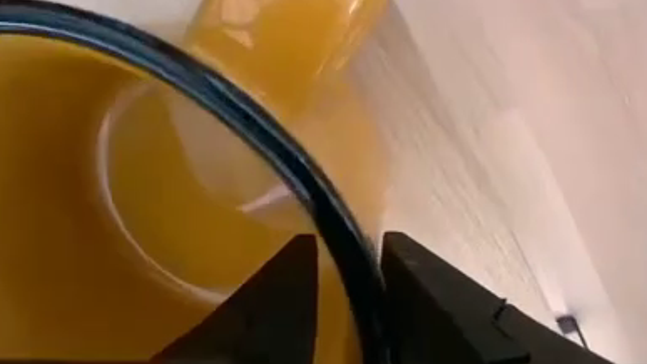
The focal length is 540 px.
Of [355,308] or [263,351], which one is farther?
[355,308]

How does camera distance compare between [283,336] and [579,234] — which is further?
[579,234]

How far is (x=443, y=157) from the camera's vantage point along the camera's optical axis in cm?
31.8

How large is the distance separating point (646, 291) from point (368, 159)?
0.181 m

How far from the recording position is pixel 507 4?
28.5cm

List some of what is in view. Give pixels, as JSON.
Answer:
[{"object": "amber mug", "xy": [14, 192]}]

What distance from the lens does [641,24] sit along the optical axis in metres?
0.278

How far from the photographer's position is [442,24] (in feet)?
0.962

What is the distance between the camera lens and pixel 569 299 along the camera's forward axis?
336mm

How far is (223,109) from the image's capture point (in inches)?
3.44

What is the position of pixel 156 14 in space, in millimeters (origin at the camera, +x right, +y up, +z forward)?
(-101, 101, 317)

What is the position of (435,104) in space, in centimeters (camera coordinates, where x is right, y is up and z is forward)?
(6.3, 4.4, 30.9)

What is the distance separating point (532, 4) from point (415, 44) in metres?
0.063

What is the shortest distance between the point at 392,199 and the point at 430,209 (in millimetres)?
24

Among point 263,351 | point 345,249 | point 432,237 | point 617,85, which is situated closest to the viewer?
point 263,351

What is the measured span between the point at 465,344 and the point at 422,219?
0.273 m

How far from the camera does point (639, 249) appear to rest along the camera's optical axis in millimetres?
319

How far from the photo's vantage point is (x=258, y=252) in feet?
0.611
